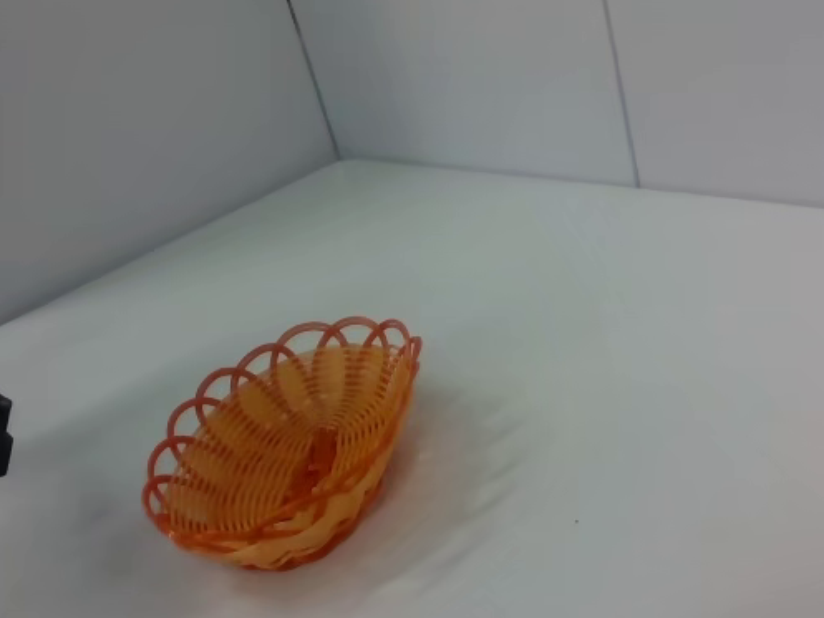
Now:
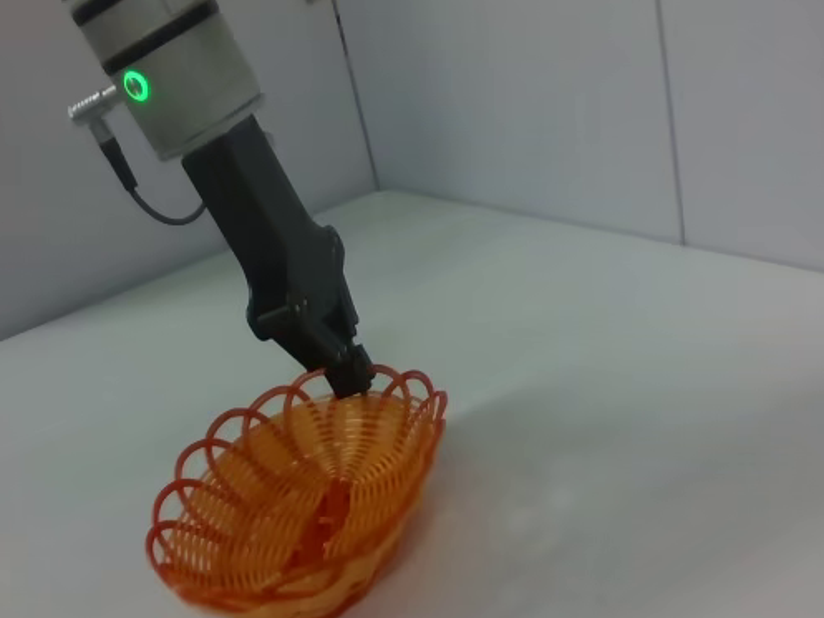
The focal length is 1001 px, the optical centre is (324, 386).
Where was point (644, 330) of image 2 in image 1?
[603, 269]
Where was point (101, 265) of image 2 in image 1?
[73, 253]
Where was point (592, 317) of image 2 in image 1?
[554, 261]
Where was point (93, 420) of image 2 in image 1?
[77, 399]
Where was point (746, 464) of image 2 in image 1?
[705, 382]
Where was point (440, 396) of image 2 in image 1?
[415, 342]
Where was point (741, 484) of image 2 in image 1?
[701, 401]
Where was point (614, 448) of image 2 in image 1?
[580, 379]
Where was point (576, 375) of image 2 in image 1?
[541, 316]
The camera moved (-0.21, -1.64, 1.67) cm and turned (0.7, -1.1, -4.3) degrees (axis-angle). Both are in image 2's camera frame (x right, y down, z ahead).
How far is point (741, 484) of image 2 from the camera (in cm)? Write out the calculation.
Same point in image 1: (701, 401)
Lens distortion: small
With the camera's turn undone = (701, 401) rotated by (-0.7, 1.1, 4.3) degrees = (721, 443)
Disparity in y = 443 - 484 = -41 px
Pixels from centre = 443 - 386 = 57 px
Depth = (focal length * move down - pixels from centre * move ahead) / disparity = (1001 * (-1.64) - 57 * 1.67) / (-41) = (-1641.64 - 95.19) / (-41) = -1736.83 / (-41) = 42.4 cm
